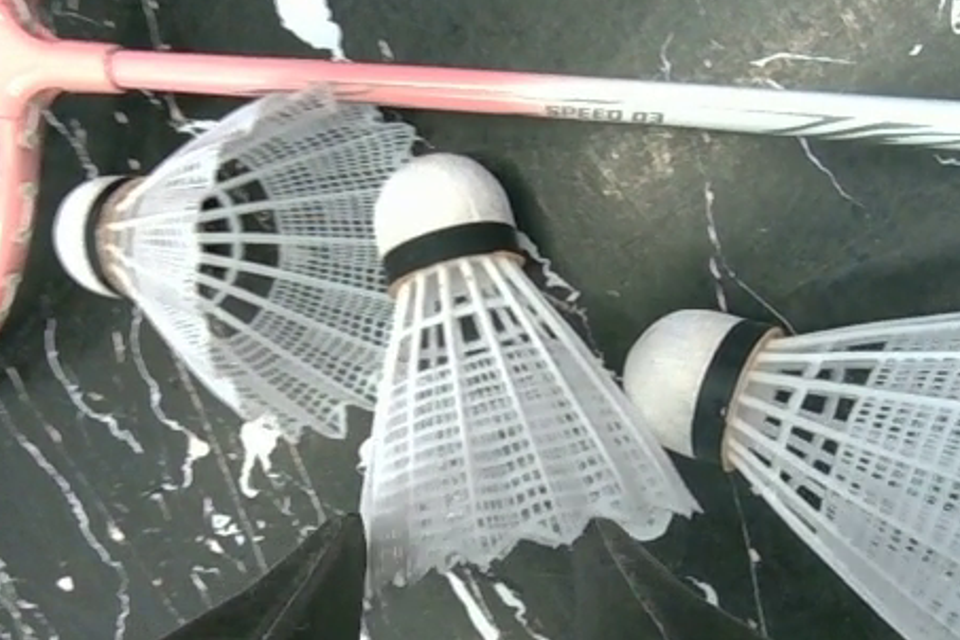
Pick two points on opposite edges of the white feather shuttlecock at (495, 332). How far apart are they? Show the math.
Physical size ≈ 7.1 cm
Endpoints: (465, 158), (532, 540)
Size in pixels = √((532 − 465)² + (540 − 158)²) = 388 px
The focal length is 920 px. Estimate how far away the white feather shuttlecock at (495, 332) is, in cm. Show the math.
Distance from the camera = focal length × physical size / size in pixels = 920 × 7.1 / 388 = 16.8 cm
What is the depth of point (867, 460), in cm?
15.3
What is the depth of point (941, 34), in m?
0.151
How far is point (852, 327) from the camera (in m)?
0.167
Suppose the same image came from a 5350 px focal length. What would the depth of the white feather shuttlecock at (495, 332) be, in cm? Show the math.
Distance from the camera = focal length × physical size / size in pixels = 5350 × 7.1 / 388 = 97.9 cm
